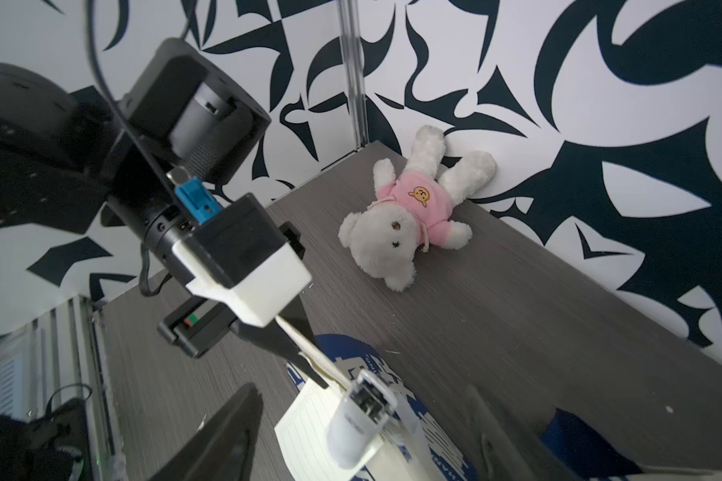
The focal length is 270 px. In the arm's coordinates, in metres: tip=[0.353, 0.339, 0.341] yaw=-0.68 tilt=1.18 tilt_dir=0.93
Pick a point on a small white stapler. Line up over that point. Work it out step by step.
Small white stapler: at (359, 417)
Where the gripper would land: (381, 422)
Gap right in the picture ~ -0.010 m
Gap up in the picture ~ 0.002 m
Picture right, in the arm's axes = (cos(yaw), sin(yaw)) = (cos(-0.68), sin(-0.68)) = (0.778, -0.629)
Picture up, in the arm's axes = (-sin(yaw), cos(yaw)) = (0.629, 0.778)
Move = gap right * picture right + gap up * picture up = -0.010 * (0.778, -0.629) + 0.002 * (0.629, 0.778) = (-0.007, 0.008) m
Goal = tip + move = (0.353, 0.339) + (-0.007, 0.008) = (0.346, 0.347) m
Distance to move = sqrt((-0.007)**2 + 0.008**2) = 0.011 m
Lined up before moving (within 0.02 m)? 0.011 < 0.02, so yes
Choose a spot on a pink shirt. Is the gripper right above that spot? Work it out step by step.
Pink shirt: at (431, 210)
Where the gripper would land: (381, 422)
Gap right in the picture ~ 0.081 m
Gap up in the picture ~ 0.331 m
Picture right, in the arm's axes = (cos(yaw), sin(yaw)) = (cos(-0.68), sin(-0.68)) = (0.778, -0.629)
Picture up, in the arm's axes = (-sin(yaw), cos(yaw)) = (0.629, 0.778)
Move = gap right * picture right + gap up * picture up = 0.081 * (0.778, -0.629) + 0.331 * (0.629, 0.778) = (0.271, 0.207) m
Goal = tip + move = (0.353, 0.339) + (0.271, 0.207) = (0.624, 0.546) m
Distance to move = sqrt(0.271**2 + 0.207**2) = 0.341 m
Lined up (within 0.02 m)? 0.341 >= 0.02, so no
